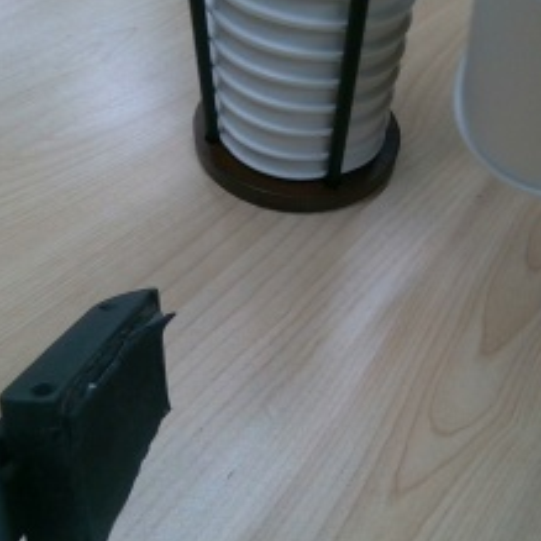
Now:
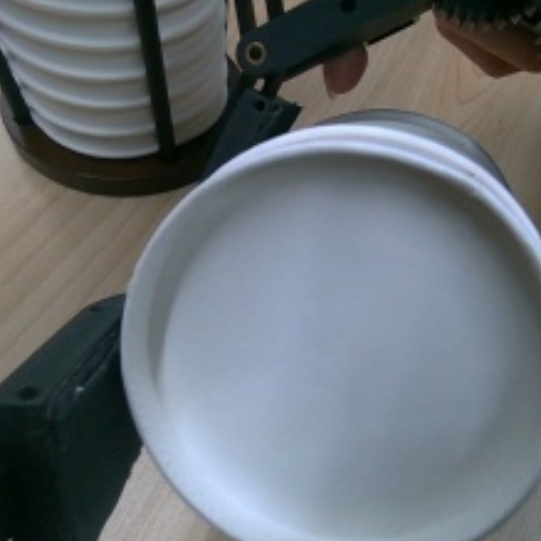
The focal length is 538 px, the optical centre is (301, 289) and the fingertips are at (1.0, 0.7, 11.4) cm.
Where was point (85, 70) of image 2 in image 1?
[280, 100]
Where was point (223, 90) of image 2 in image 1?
[384, 132]
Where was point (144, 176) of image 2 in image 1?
[309, 196]
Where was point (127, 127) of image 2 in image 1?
[302, 152]
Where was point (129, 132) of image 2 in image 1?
[303, 156]
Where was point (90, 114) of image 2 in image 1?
[273, 137]
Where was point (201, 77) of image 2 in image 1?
[373, 121]
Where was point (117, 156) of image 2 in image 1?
[288, 177]
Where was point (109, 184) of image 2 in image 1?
[278, 199]
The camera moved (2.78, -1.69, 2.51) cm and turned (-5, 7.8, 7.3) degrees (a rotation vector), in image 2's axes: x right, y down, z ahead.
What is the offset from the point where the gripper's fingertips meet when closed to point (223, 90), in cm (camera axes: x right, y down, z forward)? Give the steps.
Match in image 1: (384, 132)
Lens distortion: small
With the camera's turn undone = (384, 132) rotated by (5, -7.8, -7.3) degrees = (288, 76)
Disparity in x = 288 - 223 = 65 px
Pixels from centre = 288 - 301 = -13 px
Depth = (focal length × move right - pixels from centre × move ahead) / disparity = (538 × 2.78 - (-13) × 2.51) / 65 = (1495.64 - (-32.63)) / 65 = 1528.27 / 65 = 23.5 cm
Right of the camera = (x - centre x) × depth / focal length = (223 - 301) × 23.5 / 538 = -3.4 cm
Down from the camera = (y - centre y) × depth / focal length = (90 - 289) × 23.5 / 538 = -8.7 cm
From the fingertips = (right, down, depth) - fingertips = (-3.4, -8.7, 23.5) - (1.0, 0.7, 11.4) = (-4.4, -9.4, 12.1) cm
Would closing now pinch that exact spot? no
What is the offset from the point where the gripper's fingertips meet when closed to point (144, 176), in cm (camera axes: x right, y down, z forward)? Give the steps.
Match in image 1: (309, 196)
Lens distortion: small
With the camera's turn undone = (309, 196) rotated by (5, -7.8, -7.3) degrees = (220, 150)
Disparity in x = 220 - 144 = 76 px
Pixels from centre = 220 - 301 = -81 px
Depth = (focal length × move right - pixels from centre × move ahead) / disparity = (538 × 2.78 - (-81) × 2.51) / 76 = (1495.64 - (-203.31)) / 76 = 1698.95 / 76 = 22.4 cm
Right of the camera = (x - centre x) × depth / focal length = (144 - 301) × 22.4 / 538 = -6.5 cm
Down from the camera = (y - centre y) × depth / focal length = (176 - 289) × 22.4 / 538 = -4.7 cm
From the fingertips = (right, down, depth) - fingertips = (-6.5, -4.7, 22.4) - (1.0, 0.7, 11.4) = (-7.5, -5.4, 11.0) cm
Would closing now pinch that exact spot? no
